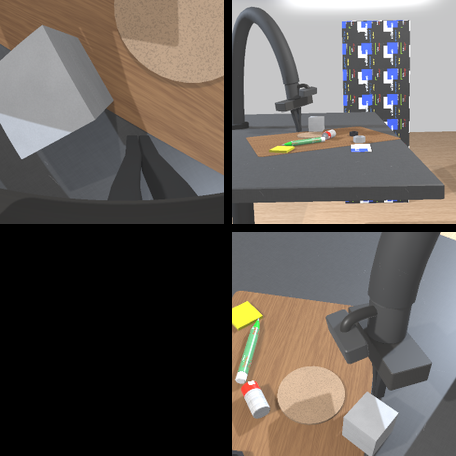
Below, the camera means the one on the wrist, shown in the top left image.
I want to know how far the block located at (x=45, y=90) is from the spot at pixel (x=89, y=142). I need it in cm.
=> 7.1 centimetres
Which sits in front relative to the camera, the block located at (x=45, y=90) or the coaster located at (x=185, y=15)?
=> the block
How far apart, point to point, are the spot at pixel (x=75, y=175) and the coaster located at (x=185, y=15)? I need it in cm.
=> 14.9 centimetres
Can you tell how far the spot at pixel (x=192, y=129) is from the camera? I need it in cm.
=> 13.5 centimetres
